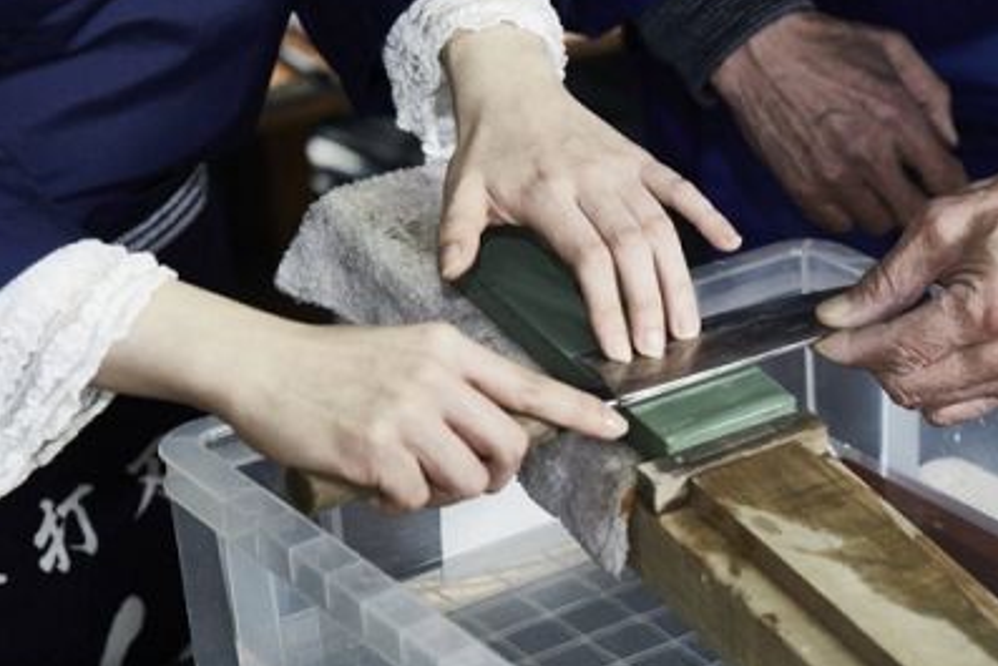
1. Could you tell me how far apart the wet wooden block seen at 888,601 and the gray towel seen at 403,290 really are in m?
0.33 m.
